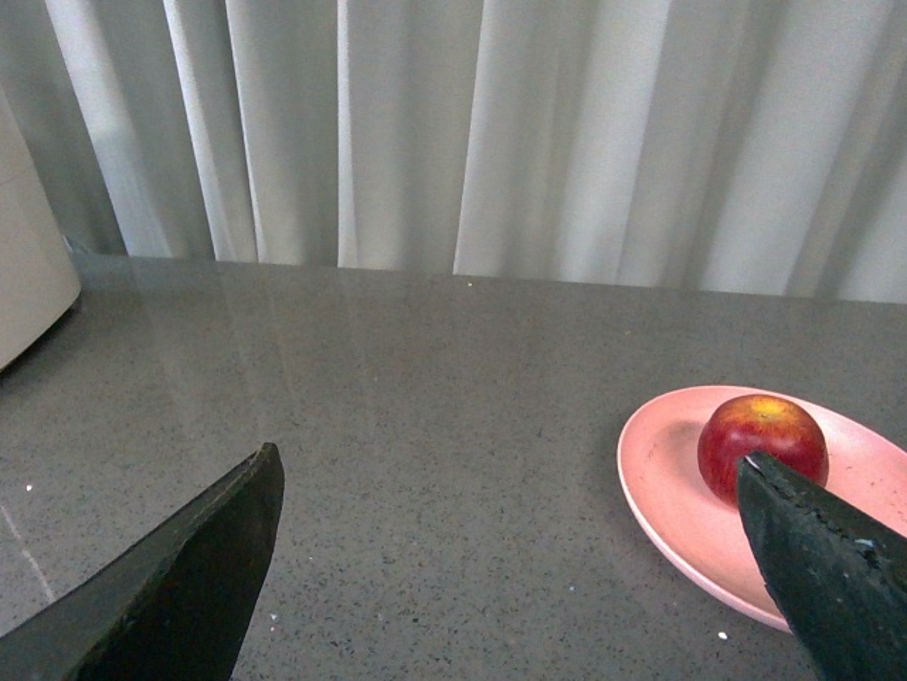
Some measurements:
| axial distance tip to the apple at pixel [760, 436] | 21.1 centimetres. |
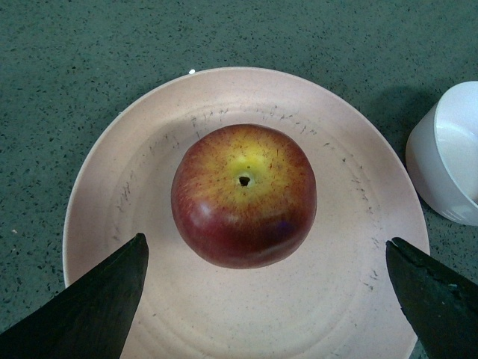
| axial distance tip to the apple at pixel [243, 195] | 3.2 centimetres. |
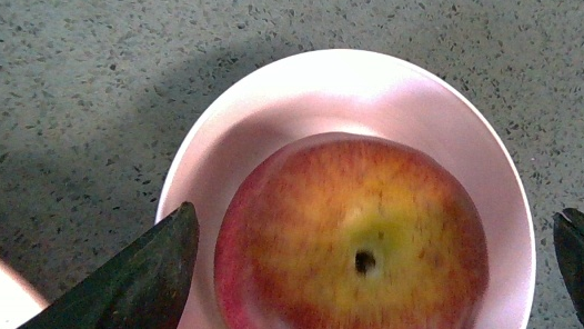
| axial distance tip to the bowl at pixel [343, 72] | 5.5 centimetres. |
